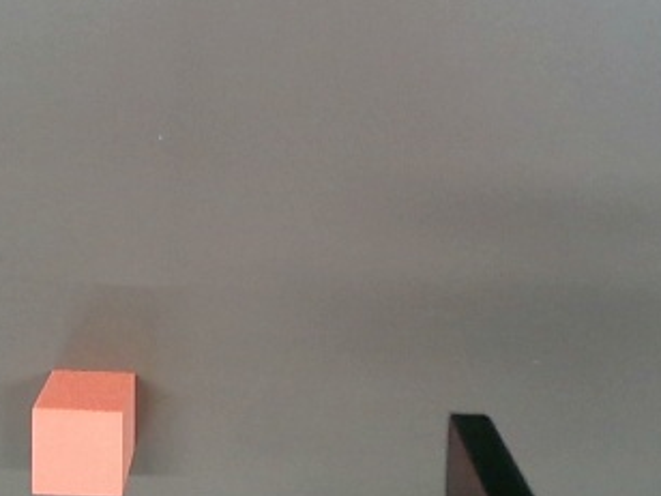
If the gripper fingers can only open to 2.9 cm, is the orange block located at (84,411) too wide to fit between them? -> Yes
Say right or left: which way should the orange block located at (84,411) move to be centred horizontally in this photo? -> Right
